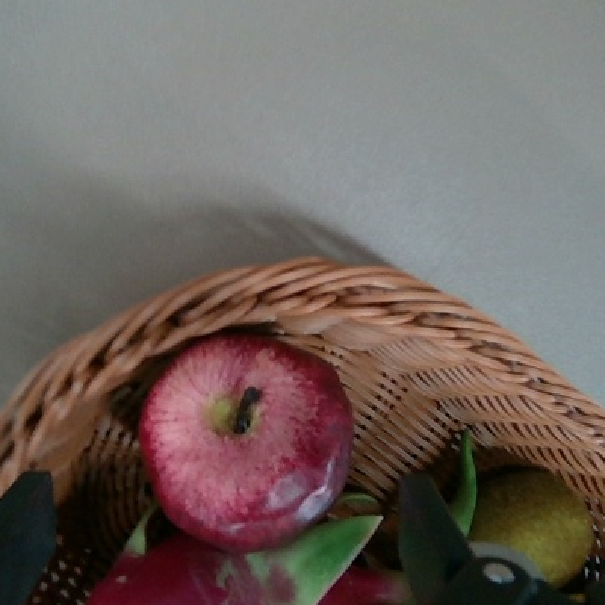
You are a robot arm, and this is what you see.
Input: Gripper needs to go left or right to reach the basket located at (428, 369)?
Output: right
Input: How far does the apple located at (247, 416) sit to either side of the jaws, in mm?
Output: 5 mm right
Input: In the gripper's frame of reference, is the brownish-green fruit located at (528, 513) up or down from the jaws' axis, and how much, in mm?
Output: 50 mm down
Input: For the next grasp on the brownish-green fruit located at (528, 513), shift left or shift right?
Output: right
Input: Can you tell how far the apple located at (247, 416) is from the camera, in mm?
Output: 183 mm
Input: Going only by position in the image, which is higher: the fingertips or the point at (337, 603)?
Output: the fingertips
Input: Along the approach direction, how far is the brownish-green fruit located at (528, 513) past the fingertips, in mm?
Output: 97 mm
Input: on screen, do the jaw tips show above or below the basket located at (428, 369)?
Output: below
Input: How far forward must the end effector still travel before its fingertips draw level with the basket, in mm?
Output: 94 mm
